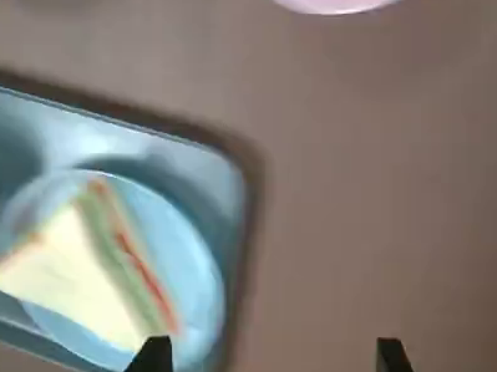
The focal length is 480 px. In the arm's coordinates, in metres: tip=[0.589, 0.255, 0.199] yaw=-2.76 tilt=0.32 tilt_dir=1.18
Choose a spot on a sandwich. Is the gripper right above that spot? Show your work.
Sandwich: pixel (91, 270)
Spot straight below the gripper: (354, 171)
Offset right in the image ≈ -0.168 m
Offset up in the image ≈ -0.059 m
Image right, in the arm's axes = (cos(yaw), sin(yaw)) = (cos(-2.76), sin(-2.76)) = (-0.928, -0.372)
Image up, in the arm's axes = (-sin(yaw), cos(yaw)) = (0.372, -0.928)
Move = offset right * image right + offset up * image up = -0.168 * (-0.928, -0.372) + (-0.059) * (0.372, -0.928) = (0.134, 0.117) m
Target = tip + move = (0.589, 0.255) + (0.134, 0.117) = (0.723, 0.372) m
Distance to move = sqrt(0.134^2 + 0.117^2) = 0.178 m
Lined up (within 0.02 m)? 0.178 >= 0.02, so no
